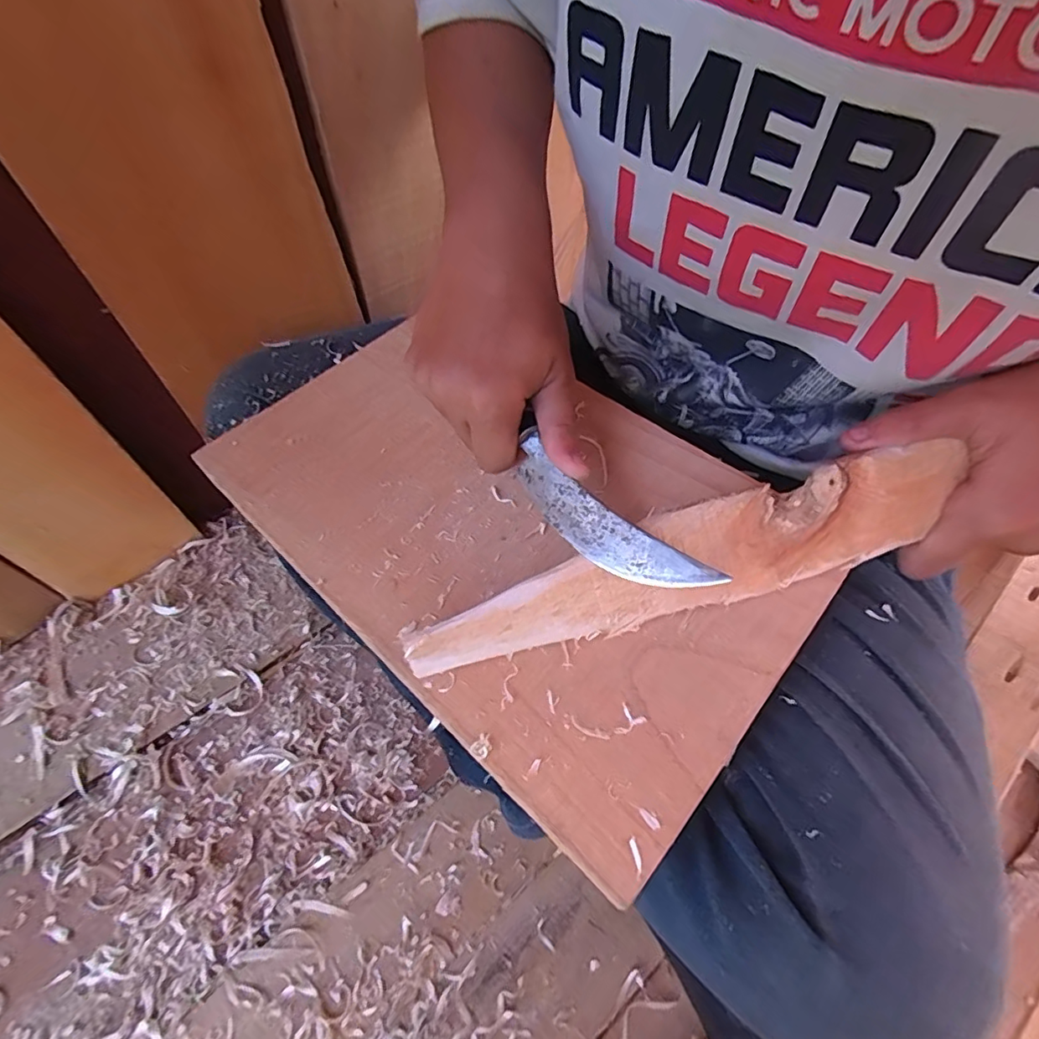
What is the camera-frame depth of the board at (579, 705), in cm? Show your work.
Edge pixels: (207, 444), (638, 896)
Real size parallel to the image plane ≈ 34.8 cm
Size in the image = √((638 − 207)² + (896 − 444)²) = 625 px
Focal length ≈ 540 px
Depth = focal length × real size ÷ size in the image = 540 × 34.8 ÷ 625 = 30.1 cm
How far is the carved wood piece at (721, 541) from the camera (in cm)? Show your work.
Edge pixels: (401, 643), (965, 474)
Real size parallel to the image plane ≈ 27.2 cm
Size in the image = √((965 − 401)² + (643 − 474)²) = 589 px
Depth = focal length × real size ÷ size in the image = 540 × 27.2 ÷ 589 = 24.9 cm
